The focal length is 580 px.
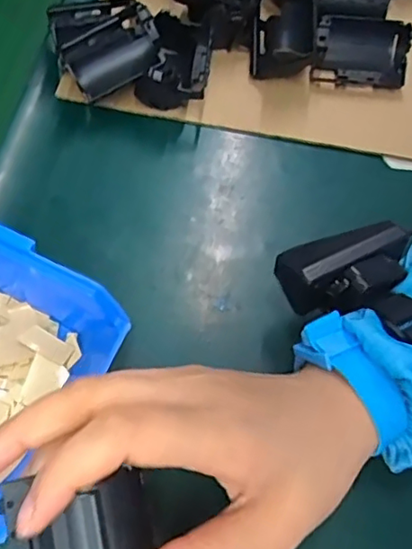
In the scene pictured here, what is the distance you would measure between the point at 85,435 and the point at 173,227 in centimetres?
21.3

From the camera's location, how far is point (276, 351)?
1.155 feet

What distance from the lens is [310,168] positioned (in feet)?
1.39

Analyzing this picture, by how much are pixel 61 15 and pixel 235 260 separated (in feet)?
0.80

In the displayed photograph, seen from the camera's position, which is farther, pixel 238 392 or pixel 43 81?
pixel 43 81

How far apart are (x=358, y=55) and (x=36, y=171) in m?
0.27

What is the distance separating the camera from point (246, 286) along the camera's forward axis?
0.37 m

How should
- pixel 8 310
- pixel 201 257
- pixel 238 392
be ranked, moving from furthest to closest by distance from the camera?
pixel 201 257
pixel 8 310
pixel 238 392

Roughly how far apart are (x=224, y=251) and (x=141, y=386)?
173 millimetres

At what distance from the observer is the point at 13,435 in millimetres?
216

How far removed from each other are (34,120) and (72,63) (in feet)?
0.17

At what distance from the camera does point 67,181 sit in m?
0.40

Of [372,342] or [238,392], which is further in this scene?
[372,342]

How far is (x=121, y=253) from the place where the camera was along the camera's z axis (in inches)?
15.19

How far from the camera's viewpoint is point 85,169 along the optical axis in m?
0.41

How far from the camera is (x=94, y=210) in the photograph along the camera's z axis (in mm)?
398

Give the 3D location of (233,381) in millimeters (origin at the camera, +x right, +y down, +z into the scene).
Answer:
(11, 45, 250)

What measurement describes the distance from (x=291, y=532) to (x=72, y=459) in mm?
92

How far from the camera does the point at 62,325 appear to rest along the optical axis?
13.55 inches

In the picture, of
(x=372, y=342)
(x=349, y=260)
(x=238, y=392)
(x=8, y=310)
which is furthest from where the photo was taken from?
(x=8, y=310)

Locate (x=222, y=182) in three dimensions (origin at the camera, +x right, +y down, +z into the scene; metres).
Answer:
(0.011, -0.065, 0.410)

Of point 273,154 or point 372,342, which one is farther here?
point 273,154

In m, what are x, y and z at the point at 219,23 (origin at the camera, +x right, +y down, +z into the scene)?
(0.010, -0.196, 0.448)
